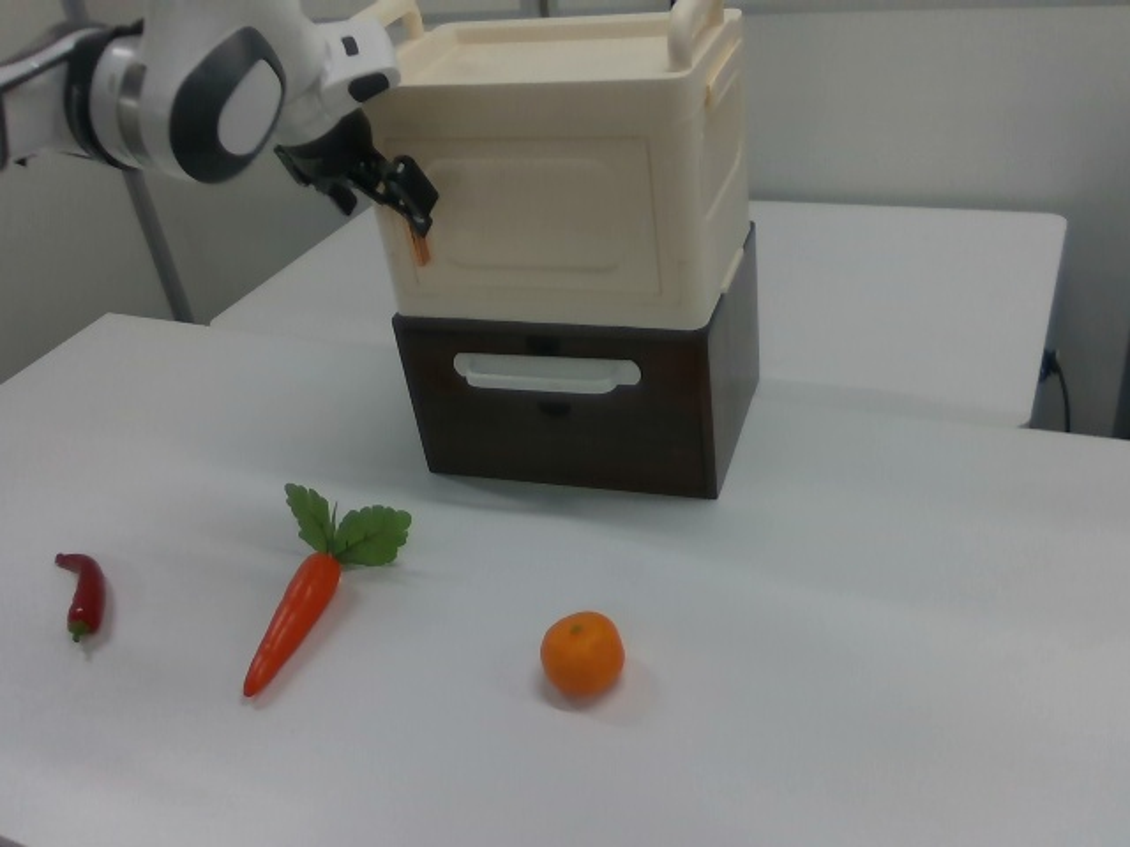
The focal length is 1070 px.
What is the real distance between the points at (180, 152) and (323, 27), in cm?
19.9
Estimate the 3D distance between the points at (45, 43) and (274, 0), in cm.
17.0
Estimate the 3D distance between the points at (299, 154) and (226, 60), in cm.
16.0
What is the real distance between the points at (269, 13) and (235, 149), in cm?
10.3
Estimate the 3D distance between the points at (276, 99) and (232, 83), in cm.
4.5
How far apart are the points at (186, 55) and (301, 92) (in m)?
0.115
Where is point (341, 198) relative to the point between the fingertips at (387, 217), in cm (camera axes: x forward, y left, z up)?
-0.3, 4.4, 1.8
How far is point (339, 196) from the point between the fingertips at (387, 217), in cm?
5.0
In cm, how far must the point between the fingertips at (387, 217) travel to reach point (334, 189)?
5.6
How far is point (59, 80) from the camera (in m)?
0.763
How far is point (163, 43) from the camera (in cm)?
73.4
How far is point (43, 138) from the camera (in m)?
0.766
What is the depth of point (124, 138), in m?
0.758
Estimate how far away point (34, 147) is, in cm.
76.0
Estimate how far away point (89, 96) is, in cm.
75.7
